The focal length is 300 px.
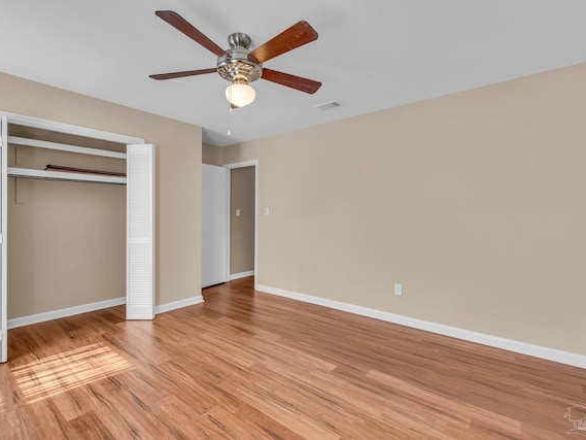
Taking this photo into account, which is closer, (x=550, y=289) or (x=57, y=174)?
(x=550, y=289)

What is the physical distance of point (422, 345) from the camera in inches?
115

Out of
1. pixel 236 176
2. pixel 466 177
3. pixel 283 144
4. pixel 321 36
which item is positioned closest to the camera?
pixel 321 36

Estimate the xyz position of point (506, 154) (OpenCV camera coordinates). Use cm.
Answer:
(200, -62, 282)

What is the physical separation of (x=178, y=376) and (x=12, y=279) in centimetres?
238

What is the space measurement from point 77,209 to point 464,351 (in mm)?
4560

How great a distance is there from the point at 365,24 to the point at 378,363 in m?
2.63

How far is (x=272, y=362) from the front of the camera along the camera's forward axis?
258 cm

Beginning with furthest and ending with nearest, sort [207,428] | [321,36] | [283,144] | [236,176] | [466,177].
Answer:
[236,176], [283,144], [466,177], [321,36], [207,428]

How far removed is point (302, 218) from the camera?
4.42 meters

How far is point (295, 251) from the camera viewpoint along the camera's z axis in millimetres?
4504

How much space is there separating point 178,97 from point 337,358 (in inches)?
122

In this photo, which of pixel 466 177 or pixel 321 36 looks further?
pixel 466 177

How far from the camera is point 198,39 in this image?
5.67 feet

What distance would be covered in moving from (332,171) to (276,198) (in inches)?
42.3

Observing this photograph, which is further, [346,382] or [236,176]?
[236,176]

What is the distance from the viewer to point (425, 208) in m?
3.30

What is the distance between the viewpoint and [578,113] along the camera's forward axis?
2.51 meters

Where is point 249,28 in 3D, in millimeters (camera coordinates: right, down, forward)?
(-297, -1314, 2052)

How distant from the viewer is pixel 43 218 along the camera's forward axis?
3430 mm

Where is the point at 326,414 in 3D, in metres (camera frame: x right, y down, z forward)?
(0.22, 1.24, 1.92)

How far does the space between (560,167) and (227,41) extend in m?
2.95

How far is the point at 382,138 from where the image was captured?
3619mm
